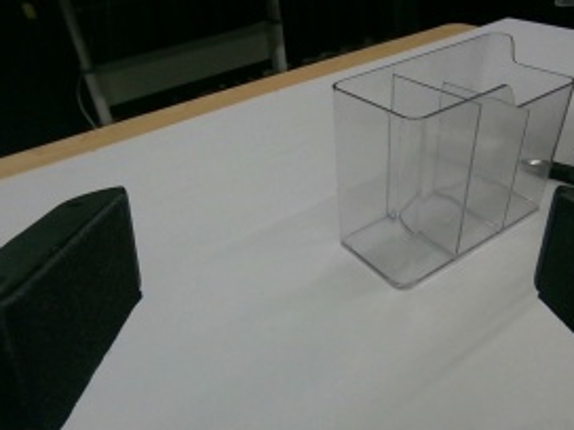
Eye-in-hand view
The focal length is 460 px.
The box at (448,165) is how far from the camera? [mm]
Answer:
About 219mm from the camera.
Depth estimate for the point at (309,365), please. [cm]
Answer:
22.0cm from the camera.
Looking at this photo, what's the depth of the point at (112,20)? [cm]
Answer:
The point at (112,20) sits about 185.5cm away.
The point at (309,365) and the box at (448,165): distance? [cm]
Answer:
It's about 11.8cm.
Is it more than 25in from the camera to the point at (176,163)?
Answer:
No
